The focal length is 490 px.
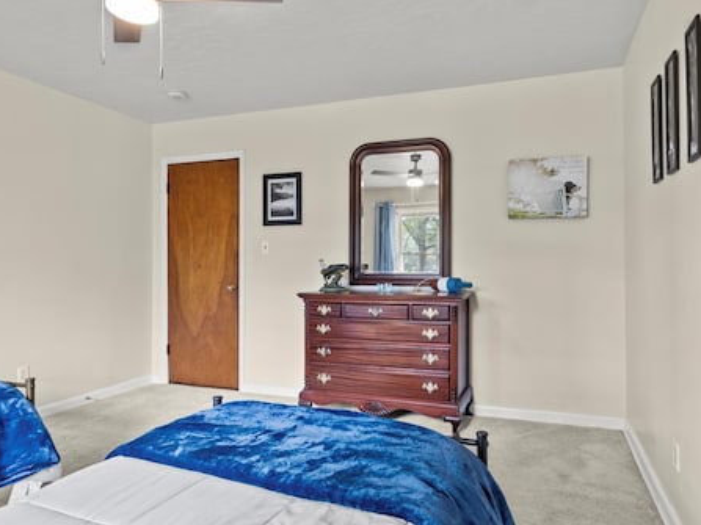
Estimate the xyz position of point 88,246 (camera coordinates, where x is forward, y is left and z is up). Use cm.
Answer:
(424, 216, 14)

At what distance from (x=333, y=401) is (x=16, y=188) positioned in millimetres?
2757

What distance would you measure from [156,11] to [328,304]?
2243 millimetres

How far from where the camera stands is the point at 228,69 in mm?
3451

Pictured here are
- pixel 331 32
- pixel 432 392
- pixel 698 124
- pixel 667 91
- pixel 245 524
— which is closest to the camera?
pixel 245 524

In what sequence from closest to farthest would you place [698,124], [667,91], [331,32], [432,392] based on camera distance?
1. [698,124]
2. [667,91]
3. [331,32]
4. [432,392]

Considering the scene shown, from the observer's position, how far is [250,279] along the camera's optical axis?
14.8 feet

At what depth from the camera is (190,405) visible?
4101 millimetres

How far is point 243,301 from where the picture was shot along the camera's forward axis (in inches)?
179

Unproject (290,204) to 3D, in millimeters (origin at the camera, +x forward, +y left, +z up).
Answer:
(4335, 511, 512)

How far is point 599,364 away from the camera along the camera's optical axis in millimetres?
3394

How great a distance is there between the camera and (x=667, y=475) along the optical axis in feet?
7.09

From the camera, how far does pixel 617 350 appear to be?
335 centimetres

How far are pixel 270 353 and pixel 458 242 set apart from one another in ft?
6.35

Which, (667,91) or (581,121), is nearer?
(667,91)

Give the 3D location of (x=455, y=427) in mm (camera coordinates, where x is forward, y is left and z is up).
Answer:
(2271, -489, -757)

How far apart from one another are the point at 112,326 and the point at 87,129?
1.69 metres

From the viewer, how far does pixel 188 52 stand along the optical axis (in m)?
3.16

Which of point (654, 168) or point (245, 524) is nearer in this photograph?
point (245, 524)

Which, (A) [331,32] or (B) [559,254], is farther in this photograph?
(B) [559,254]

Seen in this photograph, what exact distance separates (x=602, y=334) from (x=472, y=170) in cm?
152

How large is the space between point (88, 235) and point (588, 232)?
3.96 m

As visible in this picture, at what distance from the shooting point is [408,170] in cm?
393
